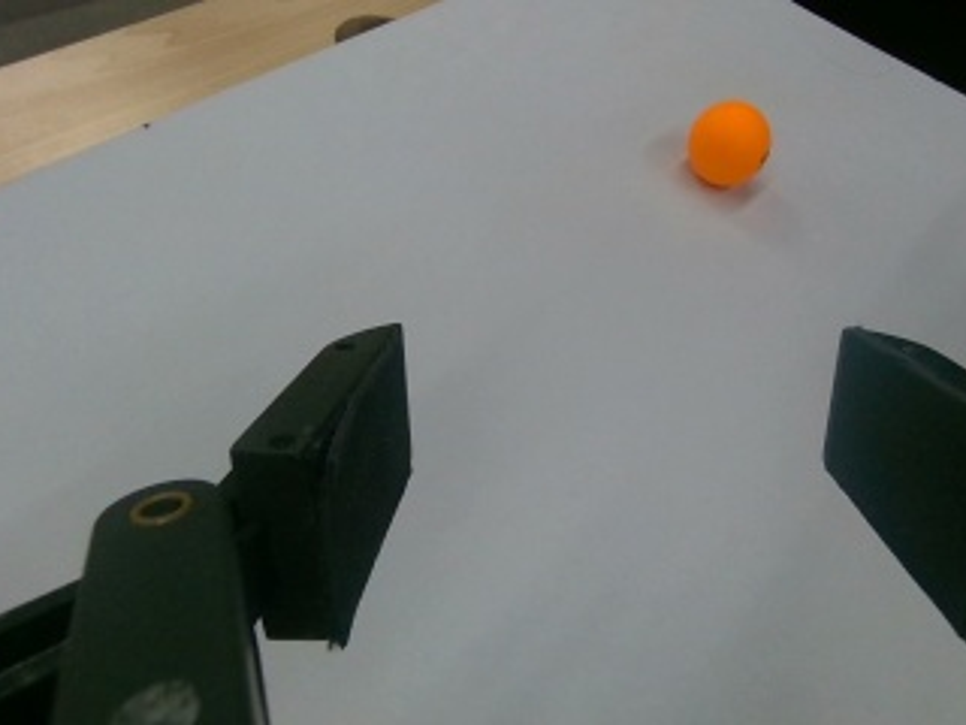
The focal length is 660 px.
Q: Range to the orange ball? Answer in a sentence.
A: The camera is 312 millimeters from the orange ball.
Q: Could you tell me whether the orange ball would fit into a gap 53 millimeters wide? True or false?
A: true
